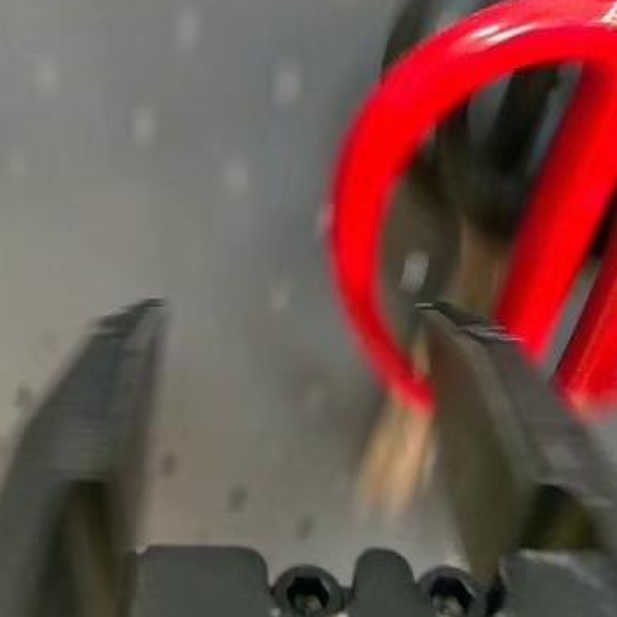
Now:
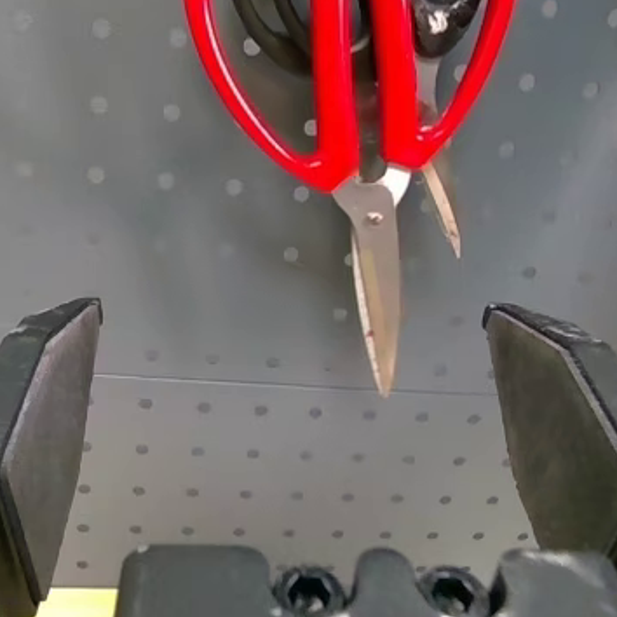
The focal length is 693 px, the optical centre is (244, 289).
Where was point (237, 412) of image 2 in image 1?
[172, 526]
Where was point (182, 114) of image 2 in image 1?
[245, 181]
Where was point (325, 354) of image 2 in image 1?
[302, 512]
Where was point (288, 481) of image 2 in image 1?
hidden
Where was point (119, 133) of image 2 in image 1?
[152, 170]
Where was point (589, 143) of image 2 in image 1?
out of view
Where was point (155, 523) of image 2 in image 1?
hidden
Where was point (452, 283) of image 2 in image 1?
hidden
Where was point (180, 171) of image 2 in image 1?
[213, 248]
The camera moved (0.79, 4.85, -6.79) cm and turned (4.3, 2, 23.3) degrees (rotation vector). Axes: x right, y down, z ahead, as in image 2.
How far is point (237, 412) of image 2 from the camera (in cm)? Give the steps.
In image 1: (172, 526)
Lens distortion: small
Corrected for the turn = (172, 526) rotated by (-4.3, -2, -23.3) degrees = (259, 599)
Parallax in y = 599 - 412 = 187 px
Pixels from centre = 599 - 289 = 310 px
Depth = (focal length * move down - pixels from centre * move ahead) / parallax = (693 * 4.85 - 310 * (-6.79)) / 187 = (3361.05 - (-2104.9)) / 187 = 5465.95 / 187 = 29.2 cm
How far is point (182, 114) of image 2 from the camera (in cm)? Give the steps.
In image 1: (245, 181)
Lens distortion: small
Corrected for the turn = (245, 181) rotated by (-4.3, -2, -23.3) degrees = (189, 245)
Parallax in y = 245 - 114 = 131 px
Pixels from centre = 245 - 289 = -44 px
Depth = (focal length * move down - pixels from centre * move ahead) / parallax = (693 * 4.85 - (-44) * (-6.79)) / 131 = (3361.05 - 298.76) / 131 = 3062.29 / 131 = 23.4 cm
